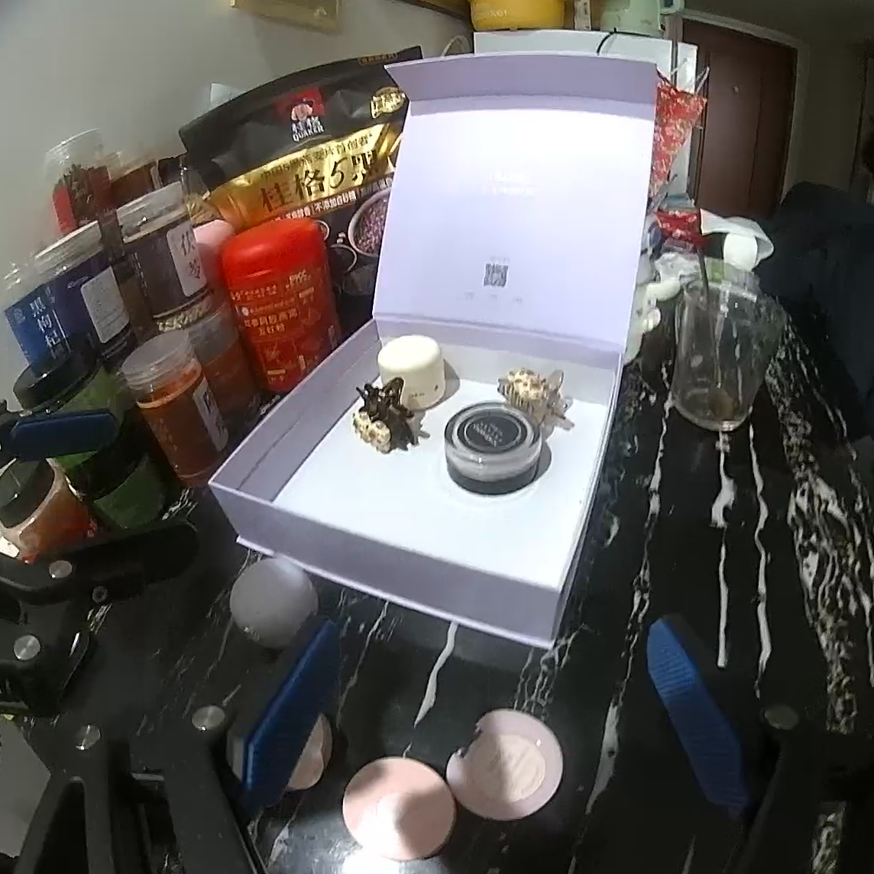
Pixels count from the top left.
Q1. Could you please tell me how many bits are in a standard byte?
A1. Eight bits.

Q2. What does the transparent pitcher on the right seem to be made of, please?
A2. Clear glass or plastic.

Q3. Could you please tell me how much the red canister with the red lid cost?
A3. I'm afraid the photo doesn't show what it cost, so I can't tell.

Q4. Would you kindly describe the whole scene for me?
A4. An open box with a few small items inside sits on a dark, marbled surface, with several small round objects in front of it. Jars, a canister and a large food bag are crowded together on the left, while a clear pitcher stands on the right. Parts of a gripper with blue pads appear along the lower and left edges, and a brown door is in the background.

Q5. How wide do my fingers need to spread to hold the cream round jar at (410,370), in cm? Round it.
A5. 5 centimetres.

